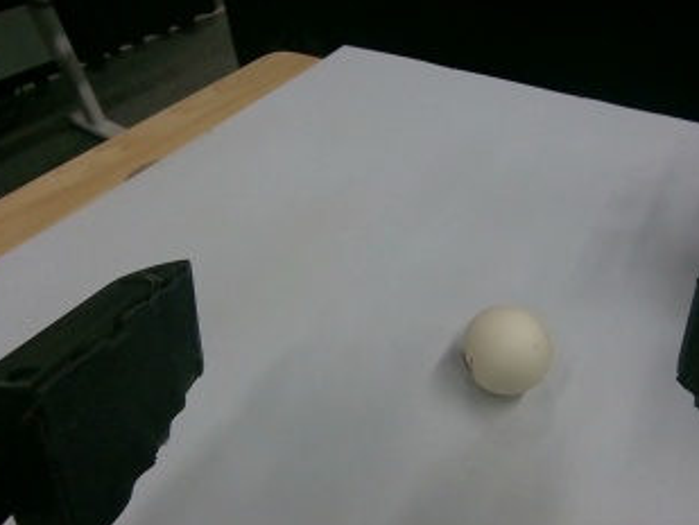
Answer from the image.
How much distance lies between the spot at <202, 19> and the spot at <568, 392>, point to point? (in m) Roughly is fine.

2.74 m

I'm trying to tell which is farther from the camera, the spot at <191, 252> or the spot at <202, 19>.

The spot at <202, 19>

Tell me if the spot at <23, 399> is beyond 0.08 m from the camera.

No

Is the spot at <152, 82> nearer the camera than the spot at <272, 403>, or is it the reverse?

The spot at <272, 403>

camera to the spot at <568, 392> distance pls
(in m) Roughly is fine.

0.22 m

